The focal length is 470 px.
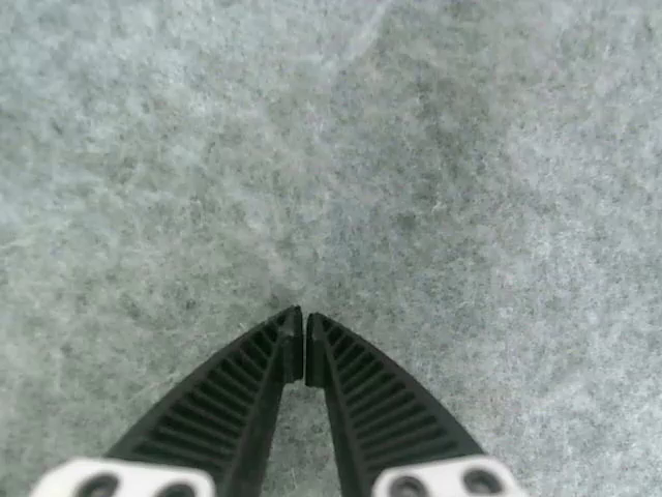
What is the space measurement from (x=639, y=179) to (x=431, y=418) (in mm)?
125

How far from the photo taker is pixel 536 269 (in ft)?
0.49

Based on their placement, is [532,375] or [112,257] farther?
[532,375]

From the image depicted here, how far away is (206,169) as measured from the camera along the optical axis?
12.6cm

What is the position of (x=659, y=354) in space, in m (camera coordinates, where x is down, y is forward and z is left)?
(0.038, 0.159, -0.113)

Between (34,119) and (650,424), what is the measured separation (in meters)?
0.21

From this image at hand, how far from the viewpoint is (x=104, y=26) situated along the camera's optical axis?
0.12m

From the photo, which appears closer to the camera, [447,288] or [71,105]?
[71,105]

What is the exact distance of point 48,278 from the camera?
117mm

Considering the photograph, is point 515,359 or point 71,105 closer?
point 71,105

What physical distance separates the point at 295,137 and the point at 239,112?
16 mm

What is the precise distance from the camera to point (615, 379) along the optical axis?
0.15 meters

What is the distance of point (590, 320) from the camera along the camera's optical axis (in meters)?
0.15

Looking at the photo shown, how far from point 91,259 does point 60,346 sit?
0.074 ft

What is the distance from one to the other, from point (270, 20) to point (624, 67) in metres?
0.12

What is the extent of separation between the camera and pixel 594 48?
0.16m

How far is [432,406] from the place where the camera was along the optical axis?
88 millimetres

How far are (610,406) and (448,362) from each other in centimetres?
6.0

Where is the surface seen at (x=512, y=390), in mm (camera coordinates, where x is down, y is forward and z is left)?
(46, 146, -58)

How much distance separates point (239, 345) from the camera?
0.11 metres

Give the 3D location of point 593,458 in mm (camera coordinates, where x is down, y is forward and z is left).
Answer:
(69, 151, -86)
